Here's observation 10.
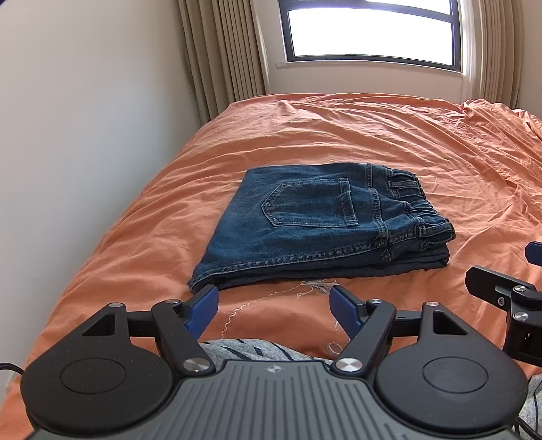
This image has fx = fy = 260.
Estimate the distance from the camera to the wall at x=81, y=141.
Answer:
The depth is 759 millimetres.
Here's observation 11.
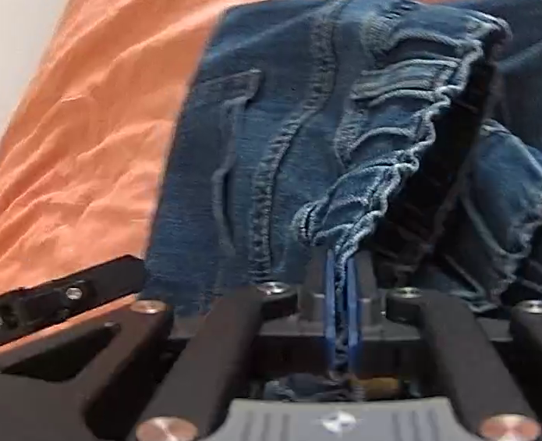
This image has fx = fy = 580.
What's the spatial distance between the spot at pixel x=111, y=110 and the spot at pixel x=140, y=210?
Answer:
Best guess: 134 millimetres.
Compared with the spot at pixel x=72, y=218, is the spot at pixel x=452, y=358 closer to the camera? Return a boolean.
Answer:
true
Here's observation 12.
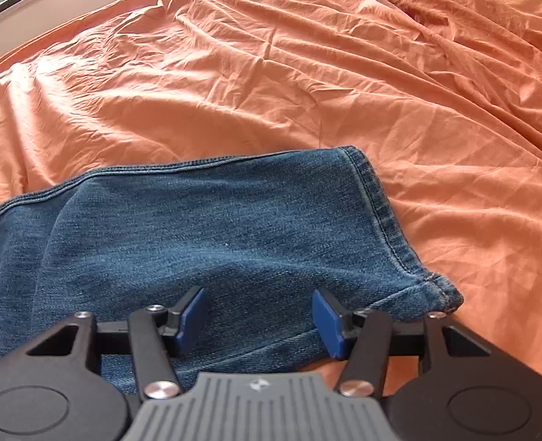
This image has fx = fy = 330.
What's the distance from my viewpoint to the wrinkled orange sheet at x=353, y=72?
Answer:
The wrinkled orange sheet at x=353, y=72 sits about 323 millimetres away.
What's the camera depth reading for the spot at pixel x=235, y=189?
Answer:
Roughly 237 millimetres.
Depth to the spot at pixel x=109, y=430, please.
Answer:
Approximately 42 millimetres.
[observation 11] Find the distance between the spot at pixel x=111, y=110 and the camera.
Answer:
The spot at pixel x=111, y=110 sits about 505 millimetres away.
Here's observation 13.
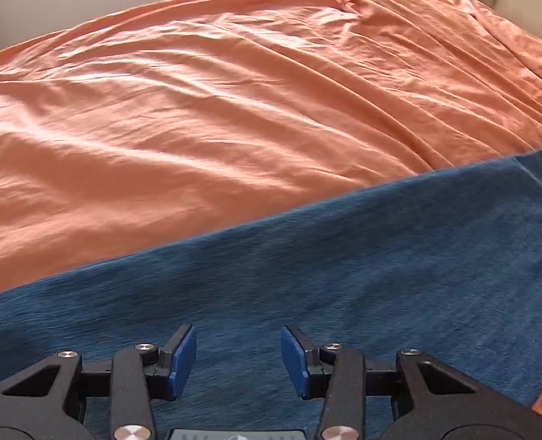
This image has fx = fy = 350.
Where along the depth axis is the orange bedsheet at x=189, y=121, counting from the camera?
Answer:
Close to 367 millimetres.
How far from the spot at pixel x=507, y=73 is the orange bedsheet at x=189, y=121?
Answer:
Roughly 604 millimetres in a straight line.
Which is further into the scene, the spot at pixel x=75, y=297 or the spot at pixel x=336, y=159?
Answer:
Probably the spot at pixel x=336, y=159.
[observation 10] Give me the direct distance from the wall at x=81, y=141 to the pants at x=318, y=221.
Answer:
It's about 934 millimetres.
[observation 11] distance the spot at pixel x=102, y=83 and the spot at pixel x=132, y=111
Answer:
That's roughly 68 millimetres.
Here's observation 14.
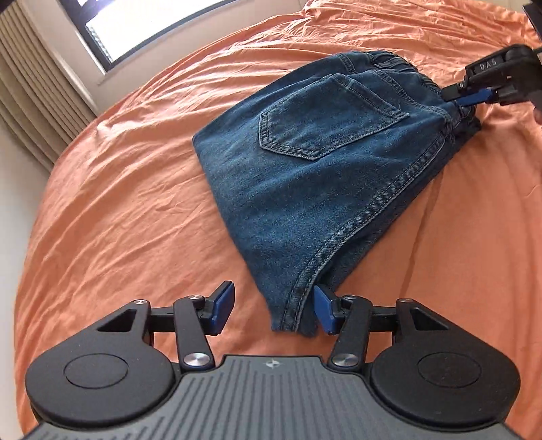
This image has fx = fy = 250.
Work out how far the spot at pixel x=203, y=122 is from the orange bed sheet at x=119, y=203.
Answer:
Straight line: 188 millimetres.
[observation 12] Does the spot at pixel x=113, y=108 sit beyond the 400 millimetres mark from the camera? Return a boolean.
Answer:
false
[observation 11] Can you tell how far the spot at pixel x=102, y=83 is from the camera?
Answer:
522 millimetres from the camera.
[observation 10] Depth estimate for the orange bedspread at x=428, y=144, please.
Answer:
It's 589 millimetres away.
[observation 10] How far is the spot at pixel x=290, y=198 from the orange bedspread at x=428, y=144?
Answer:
~475 millimetres
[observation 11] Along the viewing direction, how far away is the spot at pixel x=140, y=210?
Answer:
Around 420 millimetres.
